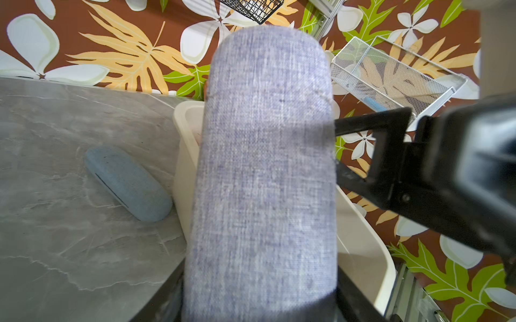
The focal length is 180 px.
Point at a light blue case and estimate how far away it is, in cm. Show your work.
Position in the image: (128, 181)
Endpoints: (93, 147), (164, 217)
Size in pixels = √((164 − 93)² + (217 − 147)²) = 100 px
True size ≈ 16.0 cm
Depth = focal length × true size ÷ size in pixels = 180 × 16.0 ÷ 100 = 28.8 cm
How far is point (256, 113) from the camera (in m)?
0.07
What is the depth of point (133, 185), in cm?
28.8
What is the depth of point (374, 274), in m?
0.24
